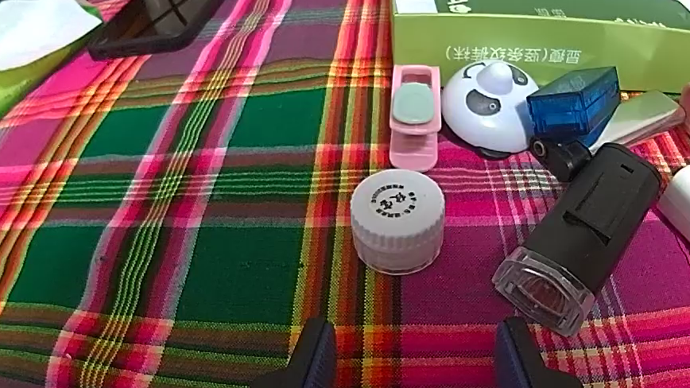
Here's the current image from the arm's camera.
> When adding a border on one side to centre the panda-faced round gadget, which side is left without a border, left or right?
left
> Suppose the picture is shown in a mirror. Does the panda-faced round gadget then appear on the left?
yes
